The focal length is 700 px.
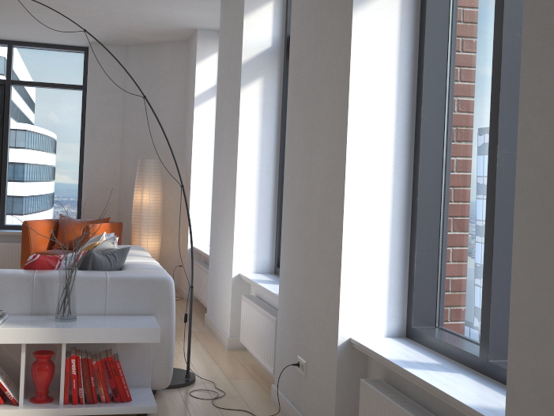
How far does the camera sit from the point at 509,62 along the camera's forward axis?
270 cm

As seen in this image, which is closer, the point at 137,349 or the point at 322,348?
the point at 322,348

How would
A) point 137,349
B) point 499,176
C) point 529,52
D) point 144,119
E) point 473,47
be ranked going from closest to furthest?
point 529,52 → point 499,176 → point 473,47 → point 137,349 → point 144,119

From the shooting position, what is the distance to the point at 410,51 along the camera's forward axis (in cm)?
333

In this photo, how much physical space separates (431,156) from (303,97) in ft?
2.95

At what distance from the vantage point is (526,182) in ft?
6.44

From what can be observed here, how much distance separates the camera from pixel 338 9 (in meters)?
3.42

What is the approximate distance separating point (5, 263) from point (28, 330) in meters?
5.32

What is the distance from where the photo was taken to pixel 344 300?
328 cm

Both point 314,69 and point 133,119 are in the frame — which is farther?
point 133,119

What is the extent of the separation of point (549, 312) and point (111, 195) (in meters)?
7.47

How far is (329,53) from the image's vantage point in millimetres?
3516

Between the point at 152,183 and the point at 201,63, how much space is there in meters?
1.47

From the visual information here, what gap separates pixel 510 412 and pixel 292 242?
6.96 feet

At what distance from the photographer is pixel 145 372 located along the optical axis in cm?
410

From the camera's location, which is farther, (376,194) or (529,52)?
(376,194)

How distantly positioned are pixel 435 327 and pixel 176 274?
17.6ft

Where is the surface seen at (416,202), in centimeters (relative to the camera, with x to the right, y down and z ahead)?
(65, -3, 332)

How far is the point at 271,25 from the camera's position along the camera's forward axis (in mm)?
5499

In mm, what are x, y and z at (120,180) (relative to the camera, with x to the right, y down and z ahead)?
(-1980, -345, 8773)

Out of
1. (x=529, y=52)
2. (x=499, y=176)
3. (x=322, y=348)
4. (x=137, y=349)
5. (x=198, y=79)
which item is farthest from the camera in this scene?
(x=198, y=79)

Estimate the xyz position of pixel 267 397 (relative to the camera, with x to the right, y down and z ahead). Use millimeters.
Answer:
(-60, 1155, 4321)

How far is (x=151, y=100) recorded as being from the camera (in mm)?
8532
